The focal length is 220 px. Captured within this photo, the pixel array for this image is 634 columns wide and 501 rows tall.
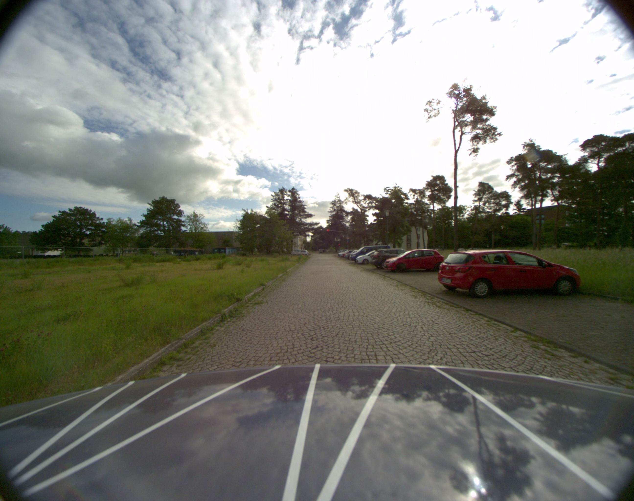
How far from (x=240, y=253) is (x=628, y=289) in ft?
144

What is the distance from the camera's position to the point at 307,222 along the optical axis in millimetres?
73611

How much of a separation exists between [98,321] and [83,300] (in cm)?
387

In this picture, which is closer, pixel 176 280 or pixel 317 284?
pixel 317 284

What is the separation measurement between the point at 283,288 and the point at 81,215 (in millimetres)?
101749

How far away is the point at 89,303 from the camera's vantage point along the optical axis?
6.89 meters

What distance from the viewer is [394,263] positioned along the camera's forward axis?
47.5 feet

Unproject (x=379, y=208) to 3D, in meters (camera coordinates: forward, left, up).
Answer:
(47.55, -13.14, 9.41)

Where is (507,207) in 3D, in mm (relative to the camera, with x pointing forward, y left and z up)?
(60233, -51093, 12204)

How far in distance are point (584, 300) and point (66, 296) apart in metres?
17.1

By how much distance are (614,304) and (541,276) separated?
5.43 ft

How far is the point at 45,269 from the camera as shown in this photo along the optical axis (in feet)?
58.2

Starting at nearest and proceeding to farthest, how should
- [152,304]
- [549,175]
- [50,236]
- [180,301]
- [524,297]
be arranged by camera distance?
[152,304]
[180,301]
[524,297]
[549,175]
[50,236]

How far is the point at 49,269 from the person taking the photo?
18267mm

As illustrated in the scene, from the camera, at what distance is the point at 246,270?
17589 millimetres

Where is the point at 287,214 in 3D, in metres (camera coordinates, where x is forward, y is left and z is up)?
(64.35, 8.98, 11.19)

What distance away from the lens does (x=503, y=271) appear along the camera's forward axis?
6758 millimetres

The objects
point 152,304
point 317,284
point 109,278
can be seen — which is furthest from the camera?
point 109,278

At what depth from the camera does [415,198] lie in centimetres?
7443

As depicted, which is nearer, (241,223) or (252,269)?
(252,269)

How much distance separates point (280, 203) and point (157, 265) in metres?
46.1

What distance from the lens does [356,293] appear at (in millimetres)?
8297

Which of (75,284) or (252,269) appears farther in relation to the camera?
(252,269)
